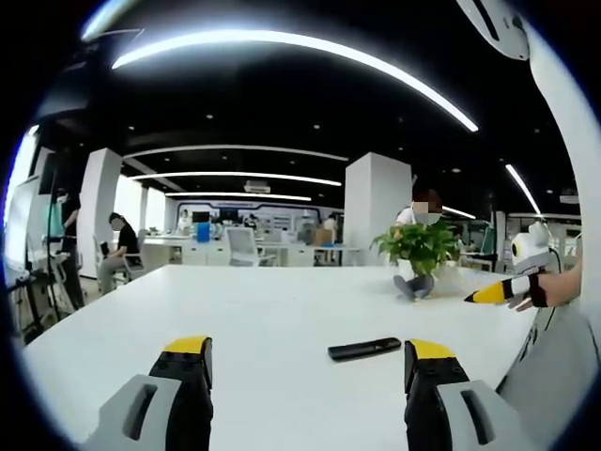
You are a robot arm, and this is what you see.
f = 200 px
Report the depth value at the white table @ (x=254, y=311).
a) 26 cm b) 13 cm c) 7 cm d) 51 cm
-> d
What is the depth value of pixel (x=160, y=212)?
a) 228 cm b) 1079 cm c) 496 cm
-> c
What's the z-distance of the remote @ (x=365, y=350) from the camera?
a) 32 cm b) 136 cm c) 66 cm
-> a
